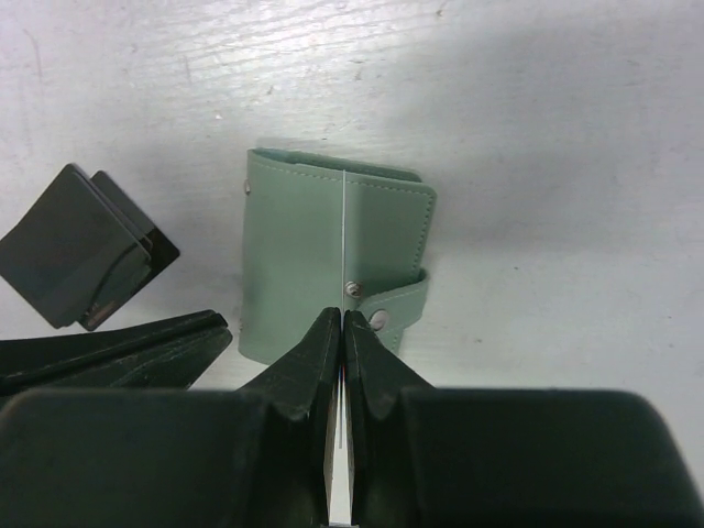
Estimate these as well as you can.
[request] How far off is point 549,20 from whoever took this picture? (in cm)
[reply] 15.2 centimeters.
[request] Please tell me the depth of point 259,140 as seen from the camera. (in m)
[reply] 0.185 meters.
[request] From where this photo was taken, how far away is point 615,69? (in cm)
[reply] 15.6 centimeters.
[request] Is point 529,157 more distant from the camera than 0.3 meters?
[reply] No.
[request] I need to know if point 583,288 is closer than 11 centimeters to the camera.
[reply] No.
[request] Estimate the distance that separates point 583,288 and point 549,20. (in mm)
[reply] 111 millimeters.
